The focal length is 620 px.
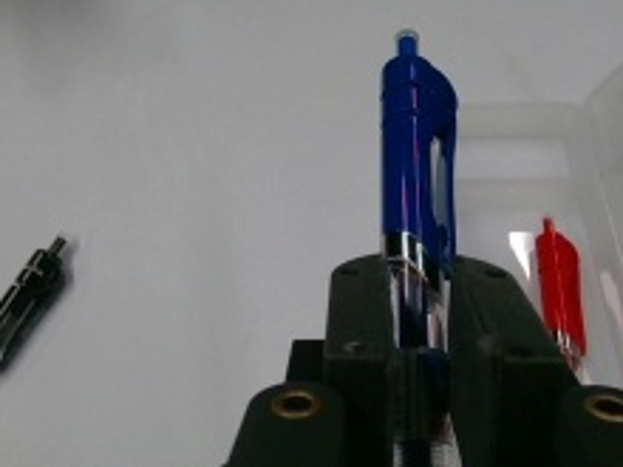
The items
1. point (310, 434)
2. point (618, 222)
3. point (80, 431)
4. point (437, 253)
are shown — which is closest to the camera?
point (310, 434)

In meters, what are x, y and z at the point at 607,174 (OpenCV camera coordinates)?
(0.125, -0.025, 0.252)

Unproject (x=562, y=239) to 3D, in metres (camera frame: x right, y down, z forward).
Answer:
(0.100, 0.002, 0.239)

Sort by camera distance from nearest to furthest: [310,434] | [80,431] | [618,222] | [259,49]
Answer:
1. [310,434]
2. [80,431]
3. [618,222]
4. [259,49]

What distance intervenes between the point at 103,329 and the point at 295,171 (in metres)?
0.105

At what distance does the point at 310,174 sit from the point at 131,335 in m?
0.102

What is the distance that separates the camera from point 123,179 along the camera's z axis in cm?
28.4

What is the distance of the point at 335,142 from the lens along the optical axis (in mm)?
288

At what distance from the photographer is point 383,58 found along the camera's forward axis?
31.7cm

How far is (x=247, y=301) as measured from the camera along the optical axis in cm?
24.5

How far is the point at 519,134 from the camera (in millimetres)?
284

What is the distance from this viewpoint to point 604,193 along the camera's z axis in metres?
0.254

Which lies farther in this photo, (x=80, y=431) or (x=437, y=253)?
(x=80, y=431)

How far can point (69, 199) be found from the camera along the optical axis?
28.0 centimetres

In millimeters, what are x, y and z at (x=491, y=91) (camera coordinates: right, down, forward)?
(89, -70, 301)

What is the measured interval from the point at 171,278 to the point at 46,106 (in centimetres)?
12.3

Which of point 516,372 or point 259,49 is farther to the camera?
point 259,49

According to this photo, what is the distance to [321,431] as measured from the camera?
0.207ft

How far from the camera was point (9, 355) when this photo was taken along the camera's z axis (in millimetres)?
237

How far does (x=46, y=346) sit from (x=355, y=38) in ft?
0.691

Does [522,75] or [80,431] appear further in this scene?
[522,75]

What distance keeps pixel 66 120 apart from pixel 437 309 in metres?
0.256

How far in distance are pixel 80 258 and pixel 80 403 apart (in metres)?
0.063
